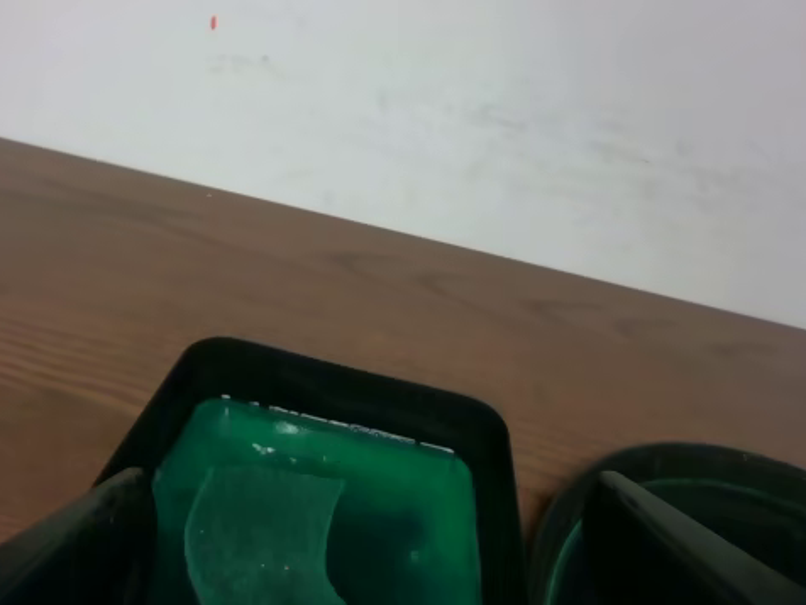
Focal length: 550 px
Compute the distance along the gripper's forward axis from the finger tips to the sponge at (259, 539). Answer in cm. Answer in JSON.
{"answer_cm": 9.4}

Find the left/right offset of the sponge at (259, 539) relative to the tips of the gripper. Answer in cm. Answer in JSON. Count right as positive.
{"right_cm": -4.7}

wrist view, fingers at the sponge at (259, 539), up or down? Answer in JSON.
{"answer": "down"}

